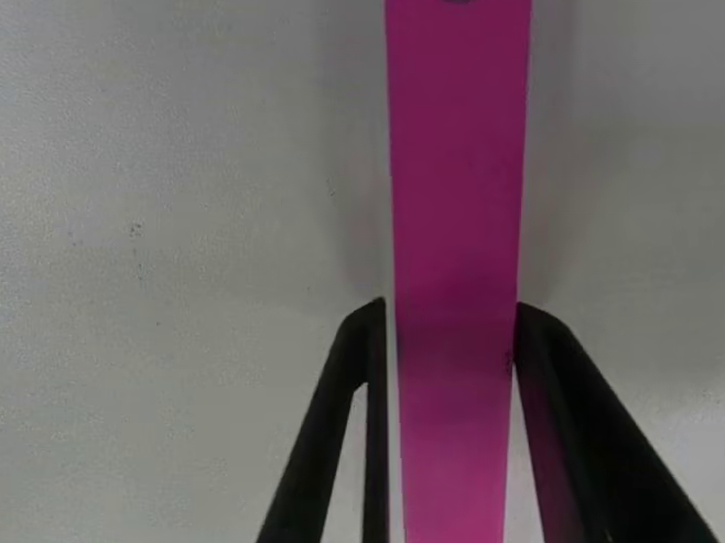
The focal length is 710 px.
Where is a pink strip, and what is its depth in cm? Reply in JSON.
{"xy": [457, 43], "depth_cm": 9.0}
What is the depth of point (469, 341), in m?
0.112
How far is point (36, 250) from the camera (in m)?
0.124
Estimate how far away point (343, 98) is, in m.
0.110
